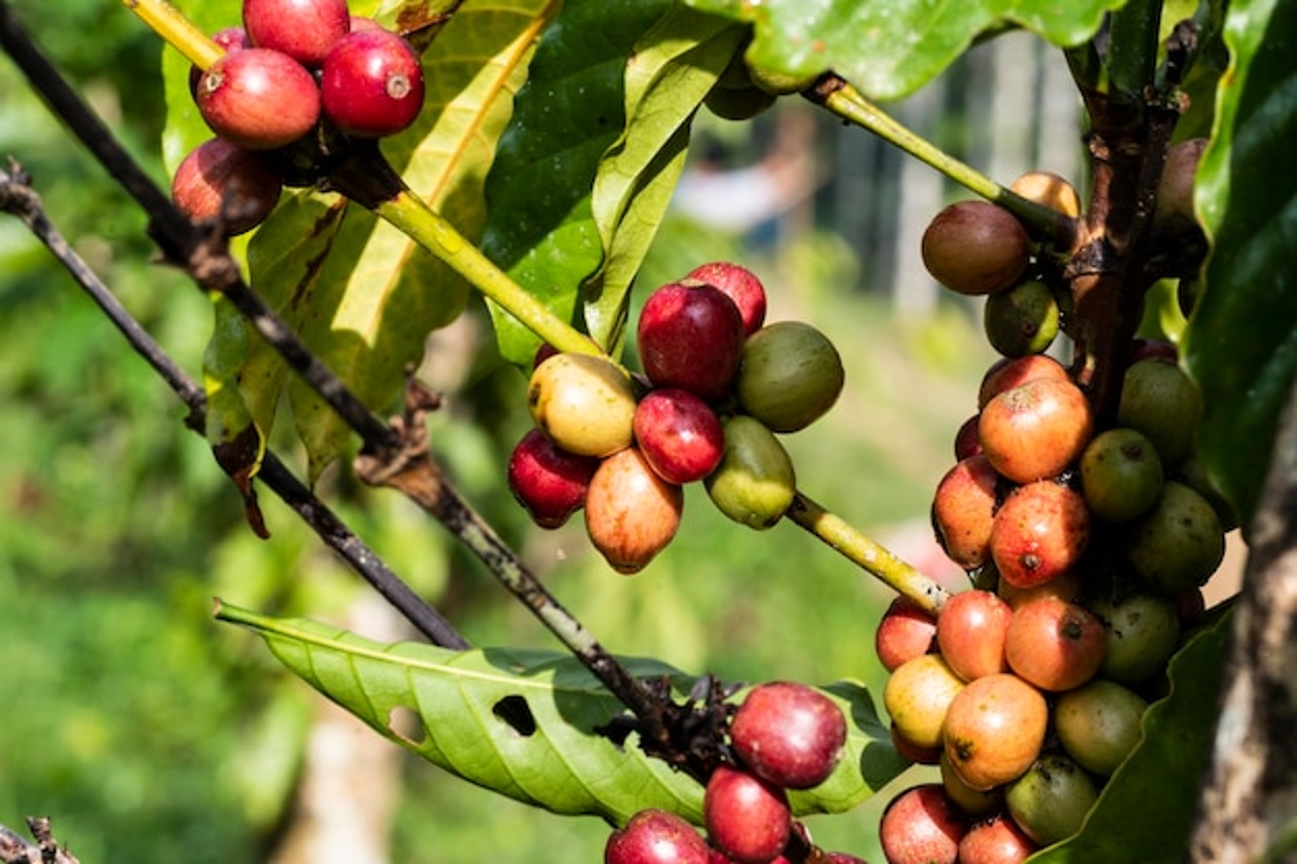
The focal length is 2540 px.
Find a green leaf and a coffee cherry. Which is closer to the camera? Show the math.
Green leaf: at (535, 724), depth ≈ 35.6 cm
Coffee cherry: at (630, 510), depth ≈ 32.1 cm
Comparison: 32.1 < 35.6
Answer: coffee cherry
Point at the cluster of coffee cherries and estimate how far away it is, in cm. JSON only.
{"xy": [674, 419], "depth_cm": 31.7}
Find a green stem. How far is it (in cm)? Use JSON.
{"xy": [939, 158], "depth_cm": 33.0}
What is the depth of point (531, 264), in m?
0.369
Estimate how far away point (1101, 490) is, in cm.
31.2
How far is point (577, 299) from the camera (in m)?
0.362
